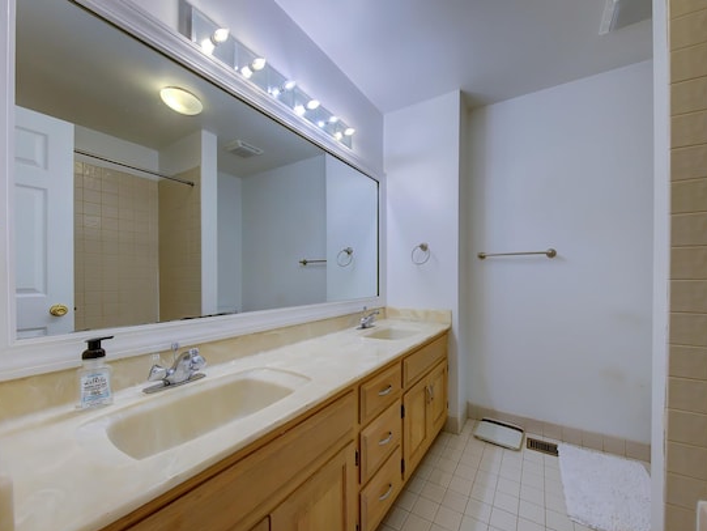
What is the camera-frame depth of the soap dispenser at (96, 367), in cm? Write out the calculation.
Opposite edges: (96, 336), (95, 407)
Real size across the line of sight ≈ 18.1 cm
Size in the image = sqrt((96 - 95)^2 + (407 - 336)^2) = 71 px
Focal length ≈ 270 px
Distance = focal length * real size / size in the image = 270 * 18.1 / 71 = 68.8 cm
